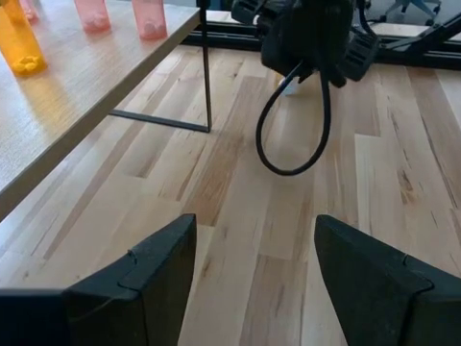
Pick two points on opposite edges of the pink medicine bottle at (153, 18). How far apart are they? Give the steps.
Real size ≈ 2.2 cm
Edge pixels: (136, 20), (164, 17)
Apparent size = √((164 − 136)² + (20 − 17)²) = 28 px
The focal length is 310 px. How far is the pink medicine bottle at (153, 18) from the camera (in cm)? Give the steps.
Distance = focal length × real size / apparent size = 310 × 2.2 / 28 = 24.4 cm
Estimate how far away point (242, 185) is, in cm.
33.2
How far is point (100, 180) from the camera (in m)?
0.340
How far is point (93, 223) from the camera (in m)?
0.301
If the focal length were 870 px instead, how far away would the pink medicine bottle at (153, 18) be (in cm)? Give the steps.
Distance = focal length × real size / apparent size = 870 × 2.2 / 28 = 68.4 cm
